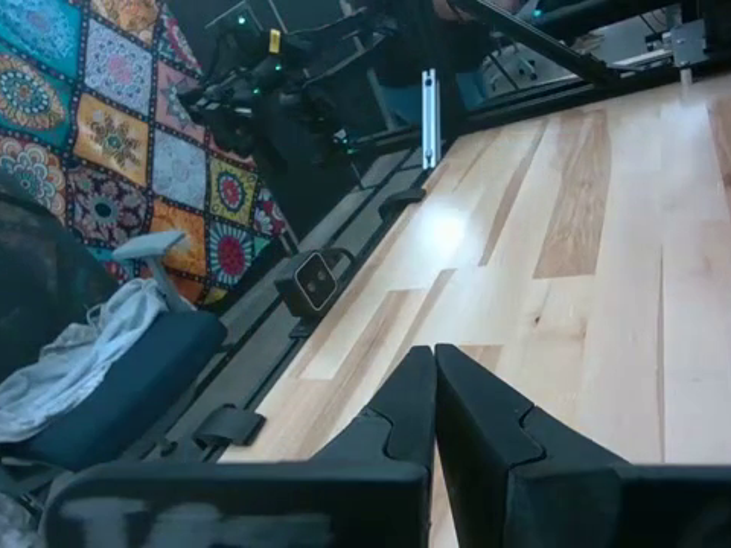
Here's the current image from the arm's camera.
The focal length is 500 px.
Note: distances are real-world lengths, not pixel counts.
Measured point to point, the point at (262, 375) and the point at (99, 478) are 401 millimetres apart.
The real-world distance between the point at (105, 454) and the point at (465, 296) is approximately 857 millimetres.
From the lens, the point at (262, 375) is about 424 millimetres away.
